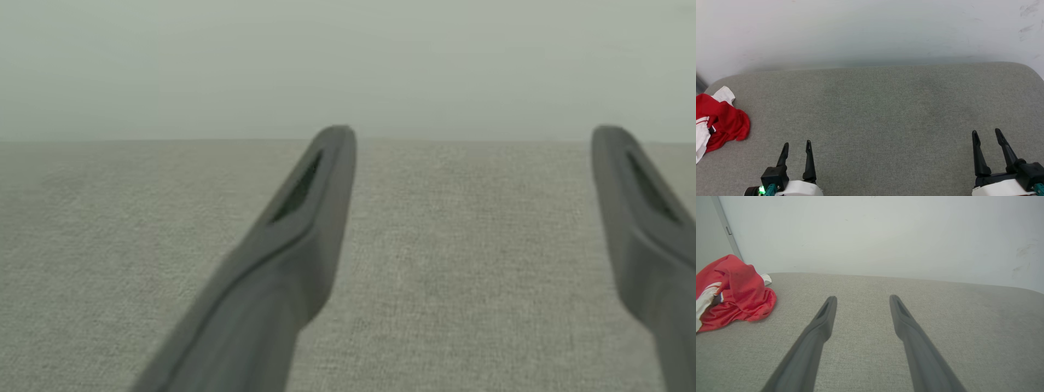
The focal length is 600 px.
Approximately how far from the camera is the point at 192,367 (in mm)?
73

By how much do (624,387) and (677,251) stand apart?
0.700 feet

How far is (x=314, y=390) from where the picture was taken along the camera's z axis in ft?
0.925

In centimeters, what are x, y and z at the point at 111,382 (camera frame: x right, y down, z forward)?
(-10.6, 8.4, 30.7)

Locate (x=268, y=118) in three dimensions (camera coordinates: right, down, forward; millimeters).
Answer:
(-97, -98, 761)

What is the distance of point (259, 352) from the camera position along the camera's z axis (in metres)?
0.077

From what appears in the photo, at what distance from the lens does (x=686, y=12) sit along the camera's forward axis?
0.544 m

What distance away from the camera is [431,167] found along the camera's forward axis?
450mm

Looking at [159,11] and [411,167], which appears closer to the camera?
[411,167]

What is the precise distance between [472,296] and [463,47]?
39.4 cm

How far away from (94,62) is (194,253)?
0.509m

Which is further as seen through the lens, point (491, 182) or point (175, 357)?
point (491, 182)

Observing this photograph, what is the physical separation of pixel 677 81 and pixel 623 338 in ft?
1.413

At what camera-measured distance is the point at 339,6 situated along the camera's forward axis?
2.151 feet

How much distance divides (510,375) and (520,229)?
0.367 feet

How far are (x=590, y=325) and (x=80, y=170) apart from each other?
0.418 metres

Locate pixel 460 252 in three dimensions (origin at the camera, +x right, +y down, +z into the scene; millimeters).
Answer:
(65, 33, 346)

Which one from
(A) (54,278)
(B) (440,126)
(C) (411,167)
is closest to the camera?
(A) (54,278)

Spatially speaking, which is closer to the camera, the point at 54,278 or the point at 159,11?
the point at 54,278

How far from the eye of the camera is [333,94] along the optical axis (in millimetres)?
716

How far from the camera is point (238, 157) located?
512mm

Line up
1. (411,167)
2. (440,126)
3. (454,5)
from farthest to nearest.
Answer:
1. (440,126)
2. (454,5)
3. (411,167)

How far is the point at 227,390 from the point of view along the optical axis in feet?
0.237
